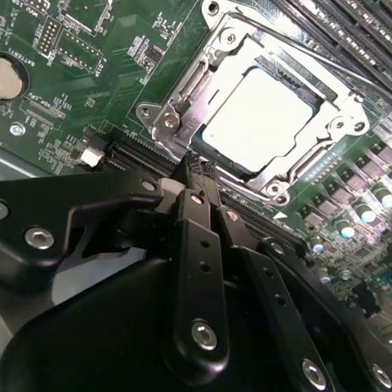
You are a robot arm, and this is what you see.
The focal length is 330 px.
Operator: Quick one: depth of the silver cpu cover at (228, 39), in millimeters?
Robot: roughly 140 mm
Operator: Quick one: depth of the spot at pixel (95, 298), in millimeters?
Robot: roughly 66 mm
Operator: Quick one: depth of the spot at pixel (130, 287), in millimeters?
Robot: roughly 74 mm
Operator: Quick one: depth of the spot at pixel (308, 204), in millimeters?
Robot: roughly 198 mm
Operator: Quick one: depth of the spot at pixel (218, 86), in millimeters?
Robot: roughly 150 mm
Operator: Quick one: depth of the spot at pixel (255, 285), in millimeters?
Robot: roughly 87 mm
